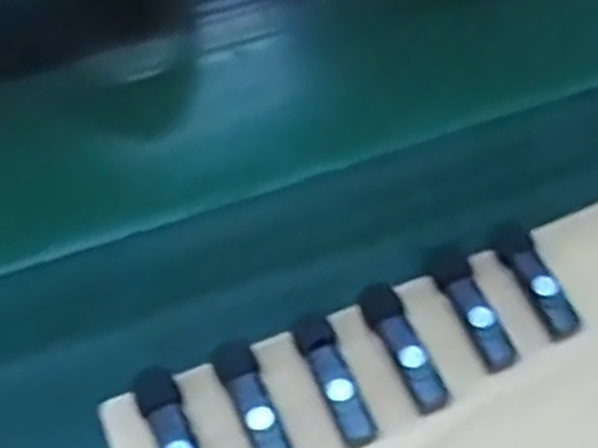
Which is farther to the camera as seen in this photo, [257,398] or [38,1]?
[38,1]

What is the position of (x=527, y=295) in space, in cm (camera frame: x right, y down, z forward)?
(10.4, 3.2, 39.8)

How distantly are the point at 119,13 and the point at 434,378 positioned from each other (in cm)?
57.6

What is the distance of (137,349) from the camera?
0.410m

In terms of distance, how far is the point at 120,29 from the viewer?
848 mm

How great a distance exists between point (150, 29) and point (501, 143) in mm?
471

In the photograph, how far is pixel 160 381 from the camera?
388 mm

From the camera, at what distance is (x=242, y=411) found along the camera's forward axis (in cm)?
37.6

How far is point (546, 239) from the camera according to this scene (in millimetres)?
411

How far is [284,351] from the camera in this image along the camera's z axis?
39.4 cm

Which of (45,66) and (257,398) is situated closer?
(257,398)

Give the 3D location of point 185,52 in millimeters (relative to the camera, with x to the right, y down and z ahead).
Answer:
(-104, -159, 859)

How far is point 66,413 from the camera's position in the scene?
0.391 meters

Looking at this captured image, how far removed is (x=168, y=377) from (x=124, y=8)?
53.0 centimetres

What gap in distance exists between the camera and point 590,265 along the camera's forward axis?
1.315 feet

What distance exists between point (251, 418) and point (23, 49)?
0.589 m

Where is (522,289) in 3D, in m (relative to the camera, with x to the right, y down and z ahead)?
(0.102, 0.030, 0.400)

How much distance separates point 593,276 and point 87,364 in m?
0.231

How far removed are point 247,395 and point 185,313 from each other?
0.058 meters

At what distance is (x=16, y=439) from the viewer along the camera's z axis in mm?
384
